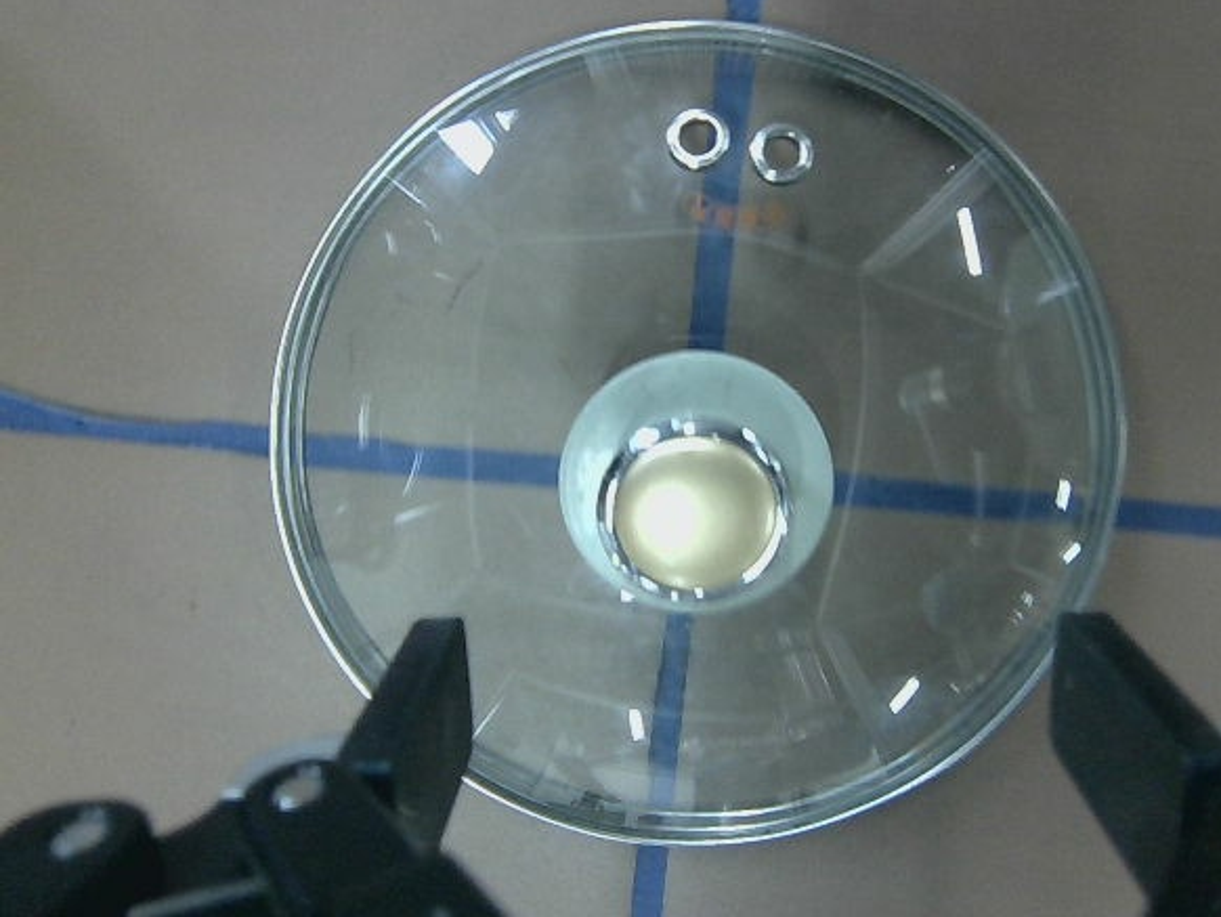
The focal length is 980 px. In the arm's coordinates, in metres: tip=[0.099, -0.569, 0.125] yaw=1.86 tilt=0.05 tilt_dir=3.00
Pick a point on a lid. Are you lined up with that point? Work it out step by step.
Lid: pixel (697, 376)
Spot straight below the gripper: (740, 537)
Gap right in the picture ~ -0.009 m
Gap up in the picture ~ 0.034 m
Picture right, in the arm's axes = (cos(yaw), sin(yaw)) = (cos(1.86), sin(1.86)) = (-0.285, 0.958)
Picture up, in the arm's axes = (-sin(yaw), cos(yaw)) = (-0.958, -0.285)
Move = gap right * picture right + gap up * picture up = -0.009 * (-0.285, 0.958) + 0.034 * (-0.958, -0.285) = (-0.030, -0.018) m
Target = tip + move = (0.099, -0.569) + (-0.030, -0.018) = (0.069, -0.587) m
Distance to move = sqrt((-0.030)**2 + (-0.018)**2) = 0.035 m
Lined up (within 0.02 m)? 0.035 >= 0.02, so no
